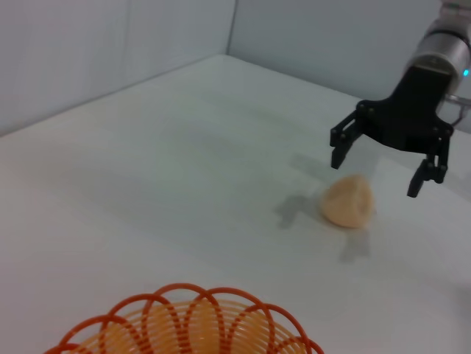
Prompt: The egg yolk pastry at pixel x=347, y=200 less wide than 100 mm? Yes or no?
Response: Yes.

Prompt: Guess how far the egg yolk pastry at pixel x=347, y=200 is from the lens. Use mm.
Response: 444

